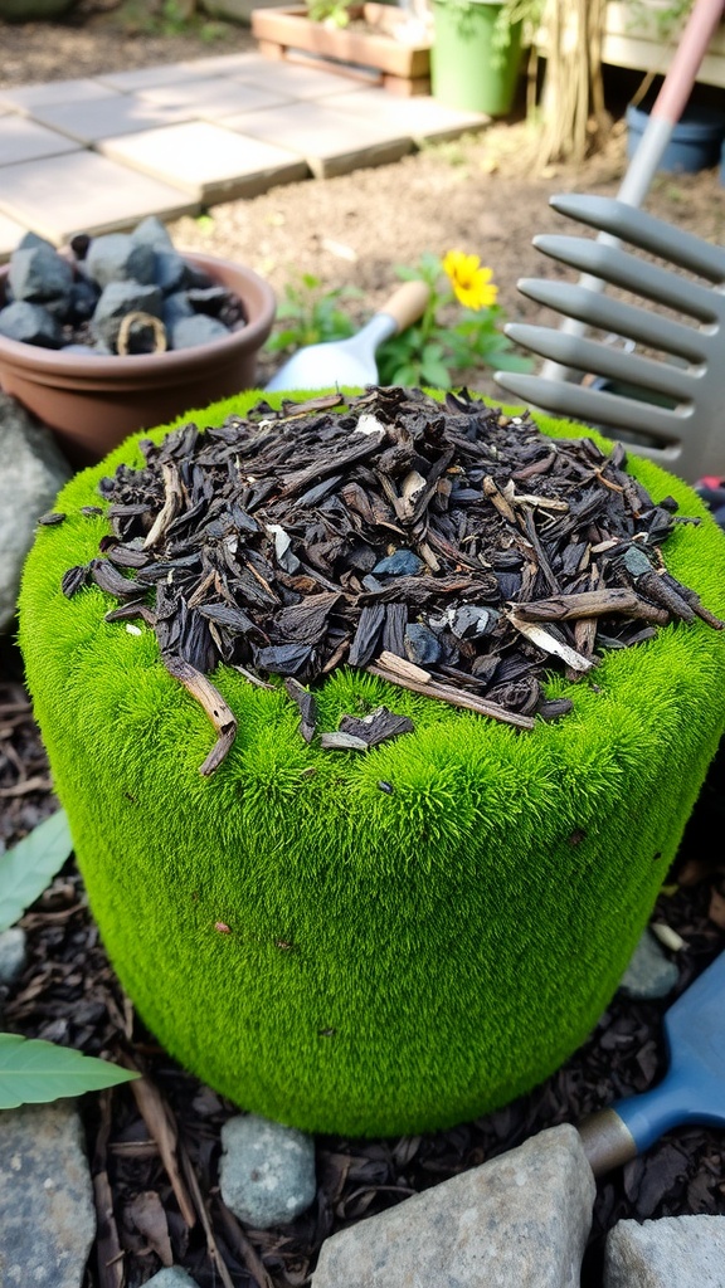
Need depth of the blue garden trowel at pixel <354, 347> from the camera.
1.362 meters.
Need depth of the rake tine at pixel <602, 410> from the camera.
1.112 meters.
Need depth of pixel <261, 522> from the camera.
0.811 meters.
